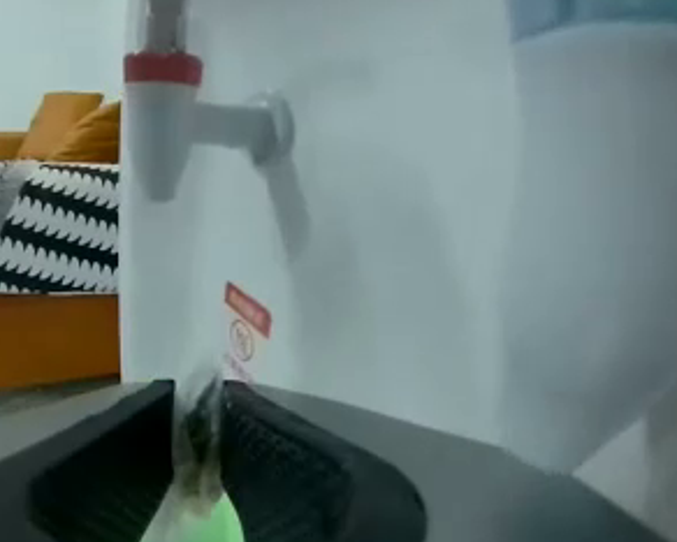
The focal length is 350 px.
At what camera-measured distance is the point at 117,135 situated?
0.547 metres

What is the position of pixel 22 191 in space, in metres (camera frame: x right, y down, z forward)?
(-0.427, -0.101, 0.343)

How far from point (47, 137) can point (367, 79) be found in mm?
1883

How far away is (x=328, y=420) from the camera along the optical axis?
86mm

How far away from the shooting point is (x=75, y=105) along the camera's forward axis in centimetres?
132.5

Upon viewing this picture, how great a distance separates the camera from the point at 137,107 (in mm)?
87

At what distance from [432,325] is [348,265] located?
0.030 meters

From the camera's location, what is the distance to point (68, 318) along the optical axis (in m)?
0.456

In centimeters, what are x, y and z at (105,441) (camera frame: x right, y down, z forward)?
(-4.7, 4.0, 6.4)

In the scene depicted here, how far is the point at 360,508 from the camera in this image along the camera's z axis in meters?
0.057

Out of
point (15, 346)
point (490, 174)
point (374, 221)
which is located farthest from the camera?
point (15, 346)

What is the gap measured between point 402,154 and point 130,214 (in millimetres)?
139

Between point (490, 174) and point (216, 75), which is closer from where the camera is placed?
point (490, 174)

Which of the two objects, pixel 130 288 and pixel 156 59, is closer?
pixel 156 59

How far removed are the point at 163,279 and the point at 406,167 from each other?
14.1cm

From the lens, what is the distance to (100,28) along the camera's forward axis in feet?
4.686

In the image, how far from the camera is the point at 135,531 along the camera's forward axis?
7.3cm

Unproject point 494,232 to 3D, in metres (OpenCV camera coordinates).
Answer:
(0.033, -0.007, 0.078)

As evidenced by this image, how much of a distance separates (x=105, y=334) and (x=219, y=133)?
566mm

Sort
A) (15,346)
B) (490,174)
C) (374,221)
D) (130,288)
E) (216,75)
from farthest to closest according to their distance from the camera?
(15,346)
(130,288)
(216,75)
(374,221)
(490,174)

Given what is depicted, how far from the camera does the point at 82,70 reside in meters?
1.749

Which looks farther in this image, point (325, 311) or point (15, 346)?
point (15, 346)
